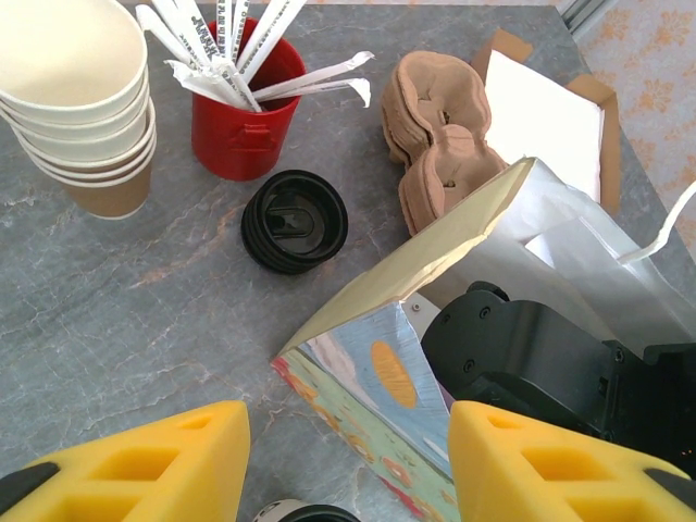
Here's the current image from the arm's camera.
**Identify the cup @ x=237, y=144 and give its position relative to the camera as x, y, z in centimeters, using the axes x right, y down, z forward.**
(-9.1, -10.3, 37.1)

**How would the fingertips need to move, in centimeters along the camera axes x right, y down, z forward, to reach the black lid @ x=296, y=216? Give x, y, z.**
(-4.4, -7.7, 30.6)

